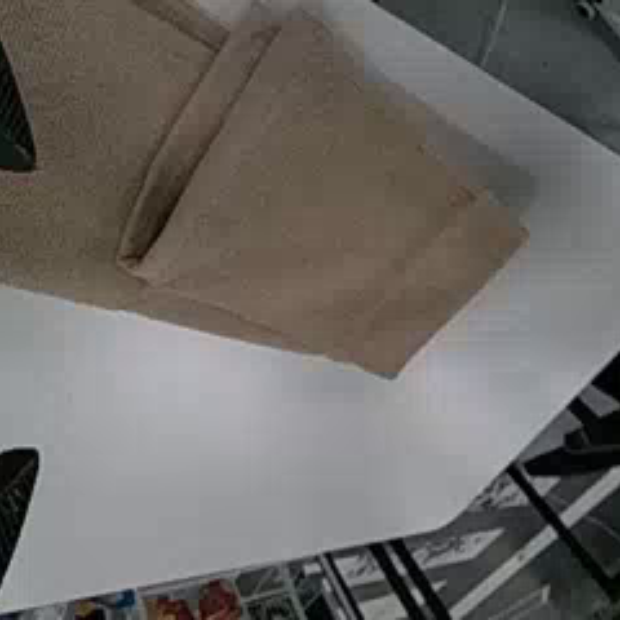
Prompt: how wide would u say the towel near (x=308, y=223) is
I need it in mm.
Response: Maybe 178mm.

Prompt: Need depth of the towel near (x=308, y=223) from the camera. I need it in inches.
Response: The depth is 14.3in.

